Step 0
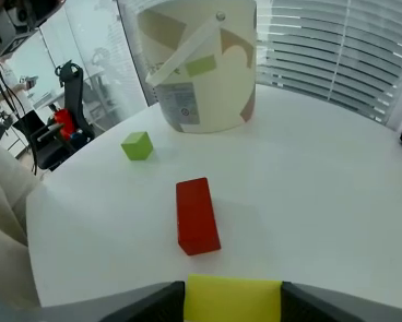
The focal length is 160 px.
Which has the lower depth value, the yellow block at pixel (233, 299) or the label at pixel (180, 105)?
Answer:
Pretty sure it's the yellow block.
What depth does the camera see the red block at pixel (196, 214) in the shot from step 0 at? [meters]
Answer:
It's roughly 0.125 m from the lens.
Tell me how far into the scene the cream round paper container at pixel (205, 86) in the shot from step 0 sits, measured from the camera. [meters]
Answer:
0.224 m, roughly.
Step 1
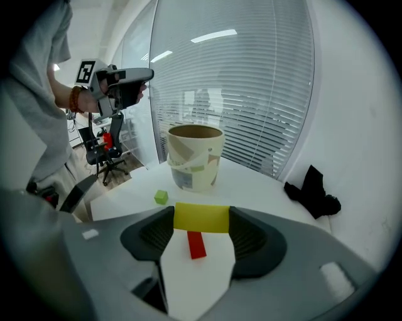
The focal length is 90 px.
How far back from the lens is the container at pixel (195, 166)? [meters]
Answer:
0.250 m.
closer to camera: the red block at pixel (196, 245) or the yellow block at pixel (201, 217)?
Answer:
The closer one is the yellow block.
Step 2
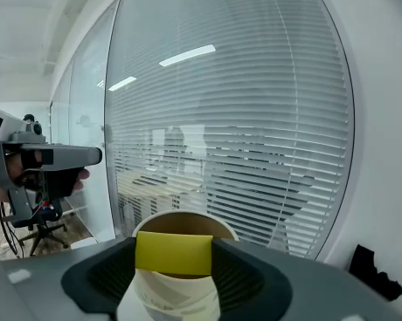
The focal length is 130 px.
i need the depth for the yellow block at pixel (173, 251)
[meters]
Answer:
0.083 m or so.
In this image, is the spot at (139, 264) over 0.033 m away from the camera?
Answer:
yes
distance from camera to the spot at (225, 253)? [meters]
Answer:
Depth: 0.070 m.
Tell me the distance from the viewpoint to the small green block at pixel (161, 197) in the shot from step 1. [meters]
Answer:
I'd say 0.244 m.
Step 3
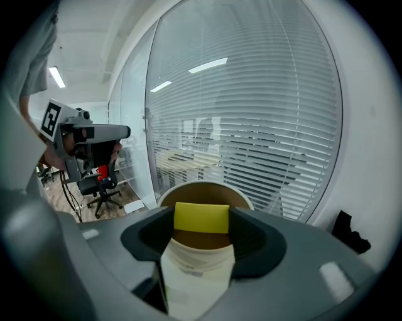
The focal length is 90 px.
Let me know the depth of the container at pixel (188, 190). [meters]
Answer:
About 0.232 m.
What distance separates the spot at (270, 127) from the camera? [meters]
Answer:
Roughly 0.278 m from the viewpoint.
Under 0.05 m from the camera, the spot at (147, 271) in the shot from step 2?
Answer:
no
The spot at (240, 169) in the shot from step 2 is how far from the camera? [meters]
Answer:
I'd estimate 0.405 m.
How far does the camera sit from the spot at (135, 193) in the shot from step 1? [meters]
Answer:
Depth: 0.273 m.
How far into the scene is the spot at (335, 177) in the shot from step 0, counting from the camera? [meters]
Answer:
Looks like 0.158 m.
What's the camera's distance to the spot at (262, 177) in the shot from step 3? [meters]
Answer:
I'd estimate 0.326 m.
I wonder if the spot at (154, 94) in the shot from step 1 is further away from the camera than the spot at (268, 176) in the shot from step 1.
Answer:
yes
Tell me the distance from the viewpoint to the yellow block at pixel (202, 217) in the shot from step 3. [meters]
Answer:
Around 0.090 m.
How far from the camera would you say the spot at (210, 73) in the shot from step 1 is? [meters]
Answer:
Looks like 0.390 m.
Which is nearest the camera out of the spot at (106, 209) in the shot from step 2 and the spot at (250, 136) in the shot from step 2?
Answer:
It looks like the spot at (250, 136) in the shot from step 2 is nearer.
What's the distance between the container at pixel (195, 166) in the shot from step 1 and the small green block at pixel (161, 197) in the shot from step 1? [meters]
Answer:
Roughly 0.131 m in a straight line.
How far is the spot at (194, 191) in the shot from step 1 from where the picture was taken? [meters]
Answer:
Close to 0.305 m.
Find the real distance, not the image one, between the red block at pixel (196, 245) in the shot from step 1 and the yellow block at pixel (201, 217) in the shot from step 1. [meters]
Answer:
They're about 0.133 m apart.
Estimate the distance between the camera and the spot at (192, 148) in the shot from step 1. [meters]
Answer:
Approximately 0.222 m.
